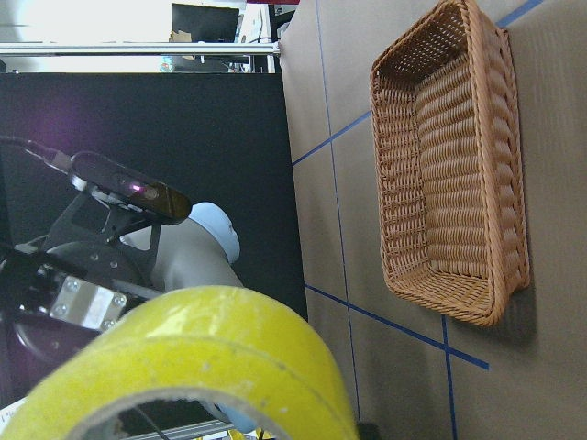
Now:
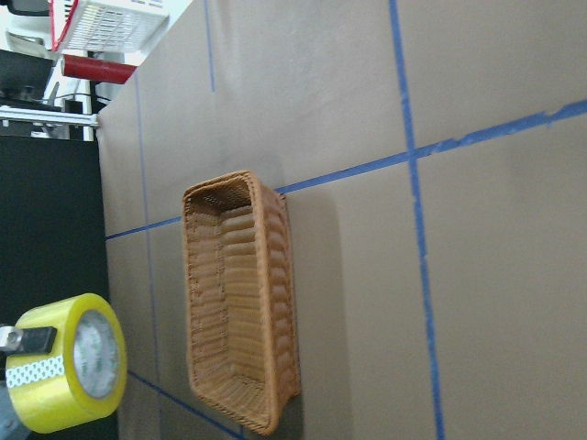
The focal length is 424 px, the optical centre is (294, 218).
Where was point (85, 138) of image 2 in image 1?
[269, 70]
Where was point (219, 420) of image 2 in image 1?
[417, 329]
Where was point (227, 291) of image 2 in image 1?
[426, 176]
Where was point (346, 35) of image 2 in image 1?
out of view
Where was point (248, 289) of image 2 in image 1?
[452, 168]
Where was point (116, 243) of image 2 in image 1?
[302, 166]
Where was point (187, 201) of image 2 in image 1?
[376, 75]
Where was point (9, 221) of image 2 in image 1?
[211, 150]
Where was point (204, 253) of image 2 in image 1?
[397, 135]
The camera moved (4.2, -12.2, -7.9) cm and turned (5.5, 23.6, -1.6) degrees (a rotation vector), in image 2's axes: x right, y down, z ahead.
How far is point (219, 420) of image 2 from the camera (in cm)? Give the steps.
Match in image 1: (417, 329)
Lens distortion: small
With the camera's turn undone = (417, 329) rotated by (-5.5, -23.6, 1.6) degrees = (236, 371)
Disparity in y = 371 - 420 = -49 px
Pixels from centre = 371 - 218 = 153 px
Depth = (focal length * move down - pixels from centre * move ahead) / disparity = (424 * (-12.2) - 153 * (-7.9)) / (-49) = (-5172.8 - (-1208.7)) / (-49) = -3964.1 / (-49) = 80.9 cm
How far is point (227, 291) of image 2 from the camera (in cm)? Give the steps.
Match in image 1: (426, 176)
Lens distortion: small
With the camera's turn undone = (426, 176) rotated by (-5.5, -23.6, 1.6) degrees = (247, 219)
Disparity in y = 219 - 291 = -72 px
Pixels from centre = 219 - 218 = 1 px
Depth = (focal length * move down - pixels from centre * move ahead) / disparity = (424 * (-12.2) - 1 * (-7.9)) / (-72) = (-5172.8 - (-7.9)) / (-72) = -5164.9 / (-72) = 71.7 cm
